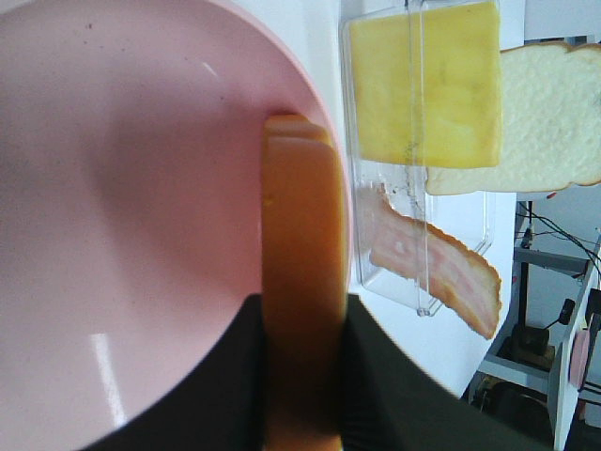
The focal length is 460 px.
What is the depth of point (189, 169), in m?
0.188
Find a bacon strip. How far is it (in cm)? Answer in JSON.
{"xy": [464, 281], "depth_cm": 25.3}
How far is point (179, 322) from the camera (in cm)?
19.6
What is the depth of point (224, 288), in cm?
21.4
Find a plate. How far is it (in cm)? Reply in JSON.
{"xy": [136, 102], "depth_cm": 16.6}
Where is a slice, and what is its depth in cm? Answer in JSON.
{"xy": [303, 225], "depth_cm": 9.9}
